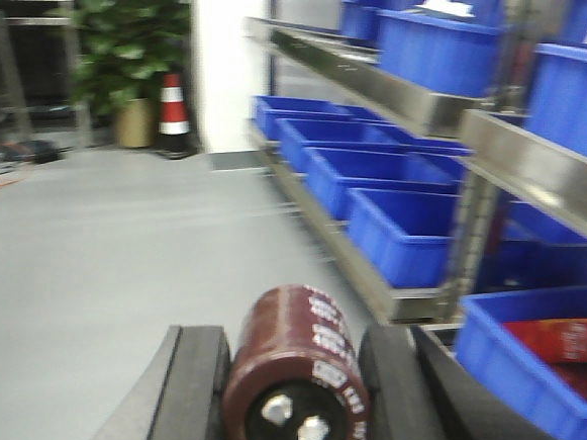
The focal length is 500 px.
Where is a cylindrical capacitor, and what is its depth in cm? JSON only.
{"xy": [293, 389], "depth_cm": 10.7}
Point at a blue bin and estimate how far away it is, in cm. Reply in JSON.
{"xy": [535, 389], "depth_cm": 91.8}
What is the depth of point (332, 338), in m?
0.117
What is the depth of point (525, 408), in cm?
94.7
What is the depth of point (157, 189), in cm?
283.7
